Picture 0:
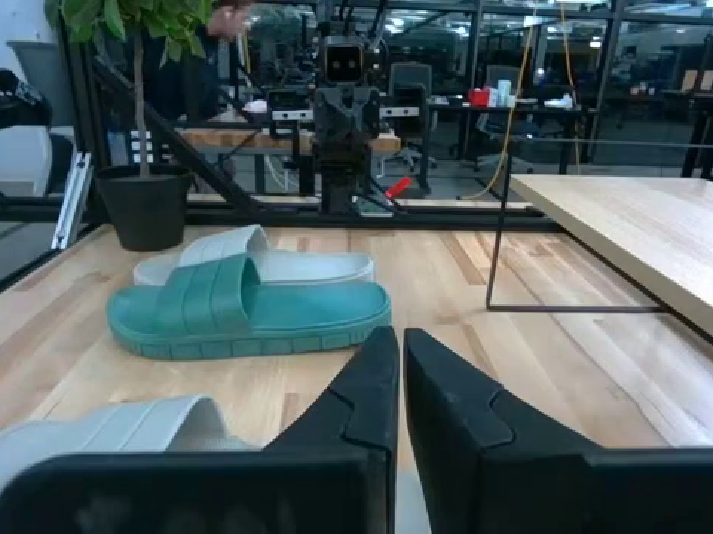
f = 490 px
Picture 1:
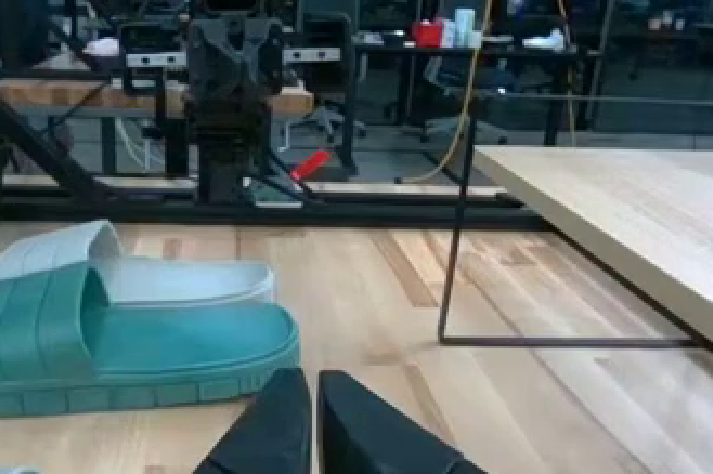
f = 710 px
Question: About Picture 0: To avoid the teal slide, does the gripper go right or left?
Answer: right

